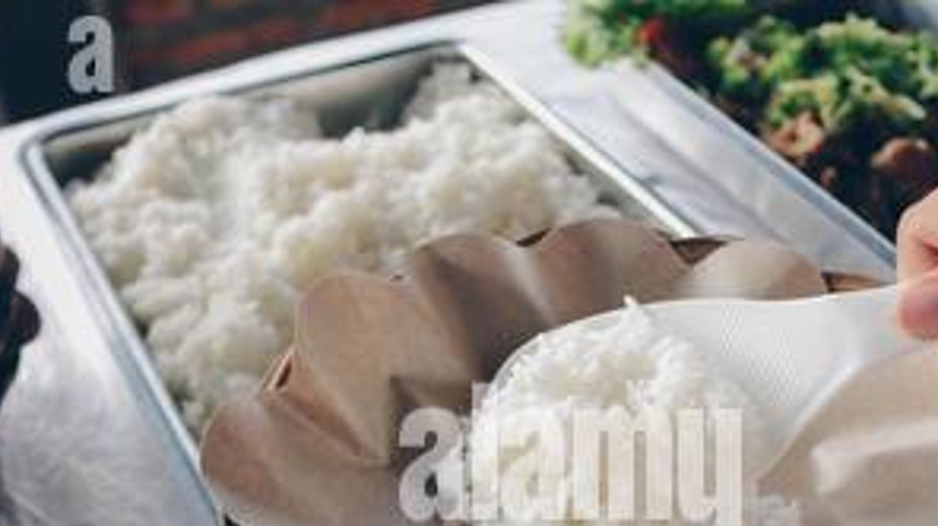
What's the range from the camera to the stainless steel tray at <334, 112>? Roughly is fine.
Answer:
It's 103 centimeters away.
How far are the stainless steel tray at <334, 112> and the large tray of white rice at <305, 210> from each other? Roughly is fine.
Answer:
About 13 centimeters apart.
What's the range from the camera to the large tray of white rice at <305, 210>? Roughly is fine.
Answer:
Looks like 92 centimeters.
